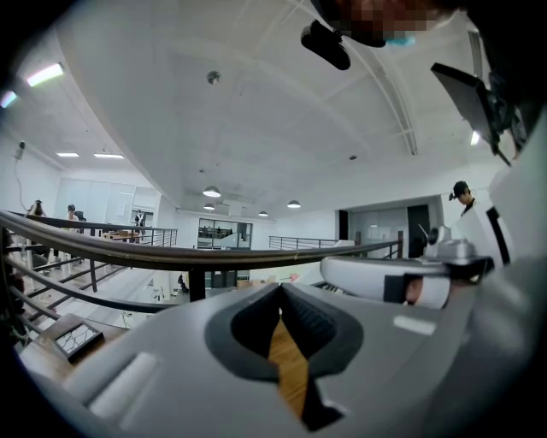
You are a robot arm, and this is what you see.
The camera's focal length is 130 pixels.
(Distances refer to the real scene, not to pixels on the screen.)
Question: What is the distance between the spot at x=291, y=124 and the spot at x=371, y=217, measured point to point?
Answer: 16.1 feet

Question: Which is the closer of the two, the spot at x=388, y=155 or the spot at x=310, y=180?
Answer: That's the spot at x=388, y=155.

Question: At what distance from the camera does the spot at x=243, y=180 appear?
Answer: Roughly 16.9 feet.

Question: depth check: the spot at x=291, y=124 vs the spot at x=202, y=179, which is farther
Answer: The spot at x=202, y=179.

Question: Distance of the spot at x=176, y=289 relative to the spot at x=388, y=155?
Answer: Best guess: 34.6 feet.

